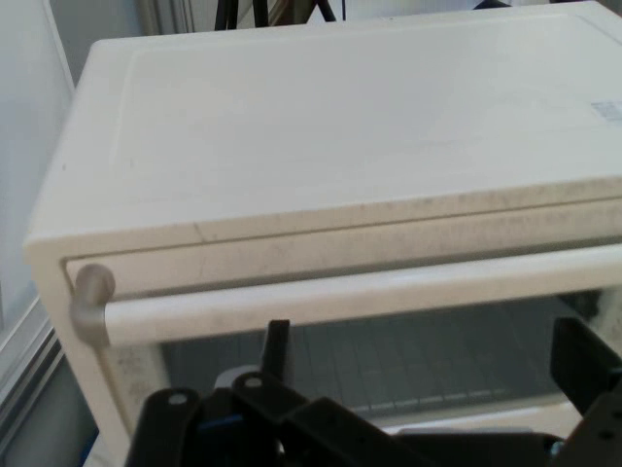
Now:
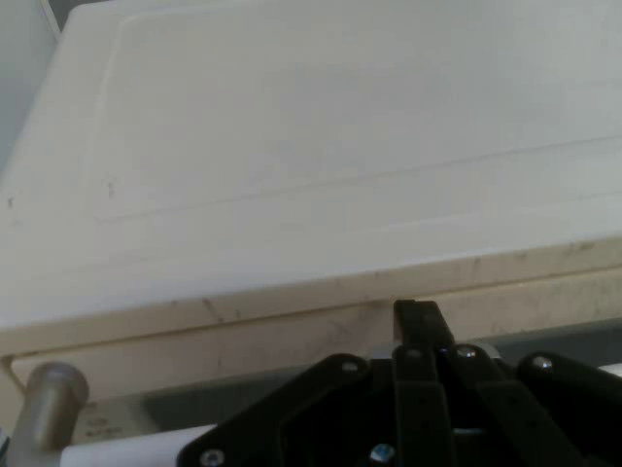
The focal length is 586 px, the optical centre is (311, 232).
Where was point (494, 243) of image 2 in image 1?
[374, 197]
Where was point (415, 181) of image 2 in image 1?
[332, 163]
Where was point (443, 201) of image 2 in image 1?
[347, 174]
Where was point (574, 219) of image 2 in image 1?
[424, 185]
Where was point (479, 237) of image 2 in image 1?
[366, 194]
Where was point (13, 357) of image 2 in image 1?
[68, 259]
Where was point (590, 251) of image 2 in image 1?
[432, 204]
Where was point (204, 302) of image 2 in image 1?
[194, 226]
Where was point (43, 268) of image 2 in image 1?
[88, 205]
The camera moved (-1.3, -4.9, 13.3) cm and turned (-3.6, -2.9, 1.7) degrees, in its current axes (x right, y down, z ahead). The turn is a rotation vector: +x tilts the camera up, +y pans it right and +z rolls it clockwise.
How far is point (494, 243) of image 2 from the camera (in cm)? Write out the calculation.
Match in image 1: (374, 197)
Lens distortion: small
Without the rotation = (374, 197) rotated by (3.6, 2.9, -1.7) degrees = (403, 157)
Disparity in x = 403 − 494 = -91 px
Pixels from centre = 403 − 311 = 92 px
Depth = (focal length × move right − pixels from centre × move ahead) / disparity = (586 × (-1.3) − 92 × 13.3) / (-91) = (-761.8 − 1223.6) / (-91) = -1985.4 / (-91) = 21.8 cm
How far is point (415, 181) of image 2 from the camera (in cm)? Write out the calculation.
Match in image 1: (332, 163)
Lens distortion: small
Without the rotation = (332, 163) rotated by (3.6, 2.9, -1.7) degrees = (359, 124)
Disparity in y = 124 − 181 = -57 px
Pixels from centre = 124 − 232 = -108 px
Depth = (focal length × move down − pixels from centre × move ahead) / disparity = (586 × (-4.9) − (-108) × 13.3) / (-57) = (-2871.4 − (-1436.4)) / (-57) = -1435 / (-57) = 25.2 cm
